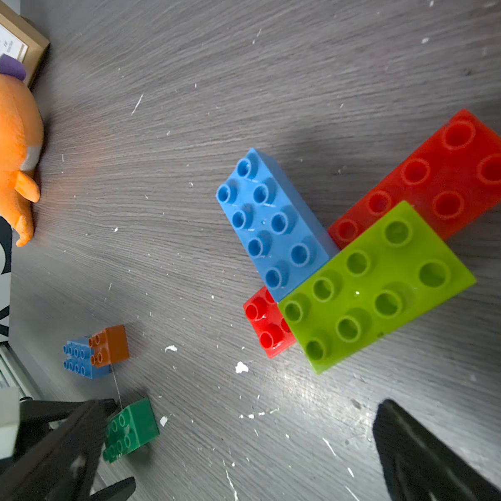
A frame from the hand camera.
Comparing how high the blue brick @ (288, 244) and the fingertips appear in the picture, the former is higher.
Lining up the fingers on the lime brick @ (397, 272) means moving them 2 inches right and 2 inches up.
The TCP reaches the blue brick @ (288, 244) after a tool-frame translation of 1 inch right, 1 inch up and 2 inches forward.
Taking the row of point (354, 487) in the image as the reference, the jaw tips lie above it.
